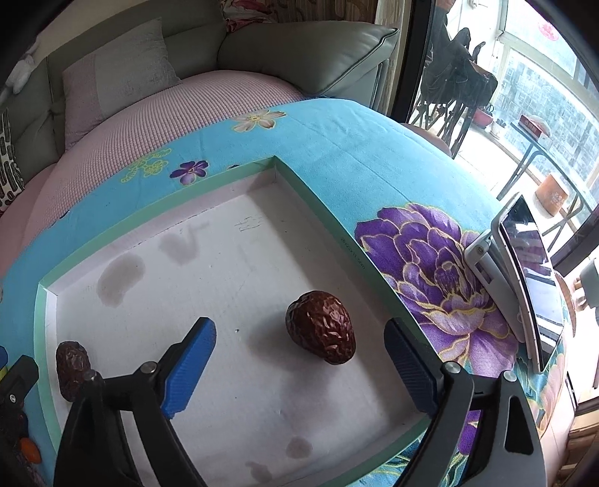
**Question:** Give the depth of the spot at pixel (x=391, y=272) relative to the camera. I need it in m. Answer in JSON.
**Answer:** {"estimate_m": 0.163}

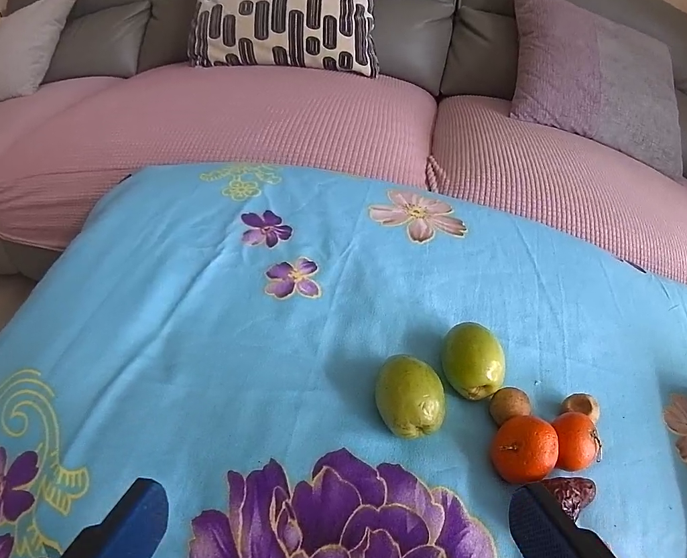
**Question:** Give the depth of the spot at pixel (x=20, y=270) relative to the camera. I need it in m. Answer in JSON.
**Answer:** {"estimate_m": 0.644}

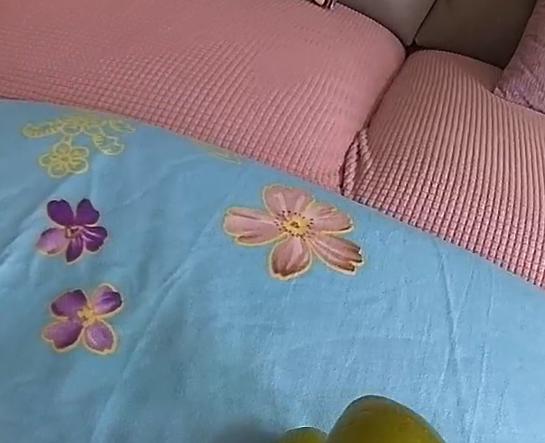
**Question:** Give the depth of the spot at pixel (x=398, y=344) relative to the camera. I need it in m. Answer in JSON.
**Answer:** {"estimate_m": 0.277}

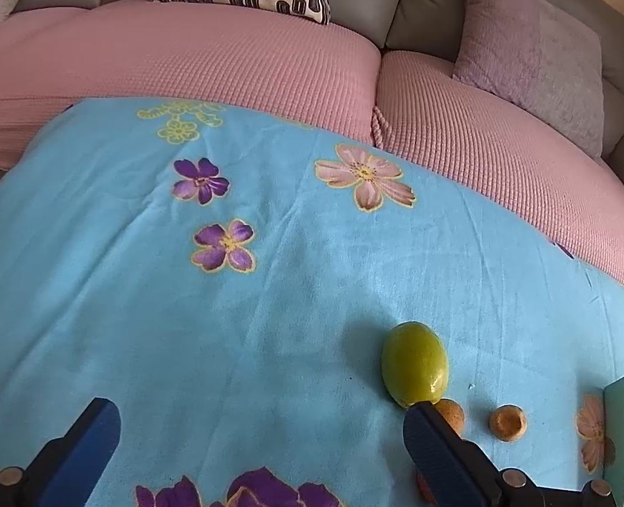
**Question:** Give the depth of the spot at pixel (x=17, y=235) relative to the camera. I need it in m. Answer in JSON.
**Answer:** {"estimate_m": 0.177}

